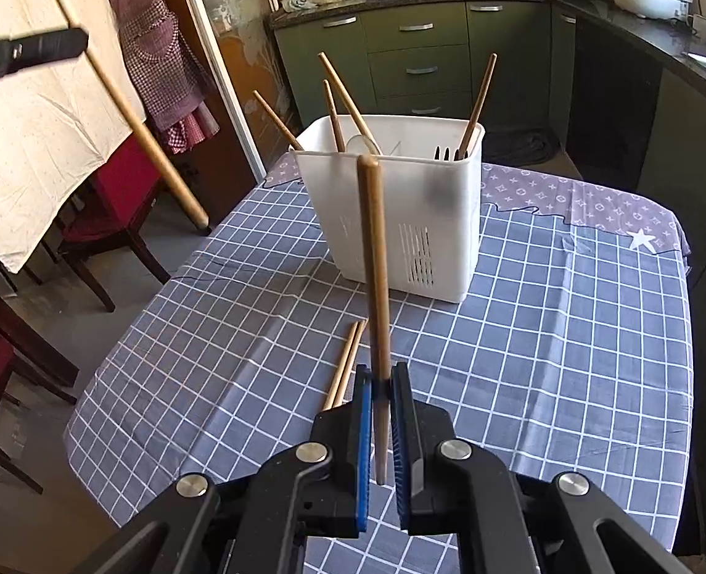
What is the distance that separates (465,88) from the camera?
159.0cm

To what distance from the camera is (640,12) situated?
2.661ft

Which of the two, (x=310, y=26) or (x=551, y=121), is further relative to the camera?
(x=551, y=121)

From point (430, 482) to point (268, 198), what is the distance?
1.670 feet

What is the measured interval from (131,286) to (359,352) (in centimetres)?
171.2

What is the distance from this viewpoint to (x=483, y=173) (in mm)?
465

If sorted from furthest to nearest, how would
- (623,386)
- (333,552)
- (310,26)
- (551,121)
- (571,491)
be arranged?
(551,121) → (310,26) → (623,386) → (333,552) → (571,491)

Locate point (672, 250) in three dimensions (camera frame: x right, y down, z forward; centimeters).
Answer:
(36.0, -4.2, 31.6)

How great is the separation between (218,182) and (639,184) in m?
1.581

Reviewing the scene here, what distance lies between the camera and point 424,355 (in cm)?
31.8

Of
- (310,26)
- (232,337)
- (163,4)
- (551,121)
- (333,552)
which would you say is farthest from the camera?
(551,121)

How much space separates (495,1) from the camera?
121.2 centimetres

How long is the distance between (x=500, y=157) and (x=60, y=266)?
2.781 meters

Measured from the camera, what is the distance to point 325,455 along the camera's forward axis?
0.080m

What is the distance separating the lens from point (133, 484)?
0.947 ft

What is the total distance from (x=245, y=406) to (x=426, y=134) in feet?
0.917

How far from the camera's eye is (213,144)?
53.11 inches

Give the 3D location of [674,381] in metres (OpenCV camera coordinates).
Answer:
(0.277, 0.083, 0.234)

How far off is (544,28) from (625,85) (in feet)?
2.295

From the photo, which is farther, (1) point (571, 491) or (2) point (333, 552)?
(2) point (333, 552)

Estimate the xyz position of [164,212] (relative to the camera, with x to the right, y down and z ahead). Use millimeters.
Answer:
(-1103, -434, 2002)

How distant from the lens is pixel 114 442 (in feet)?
1.057
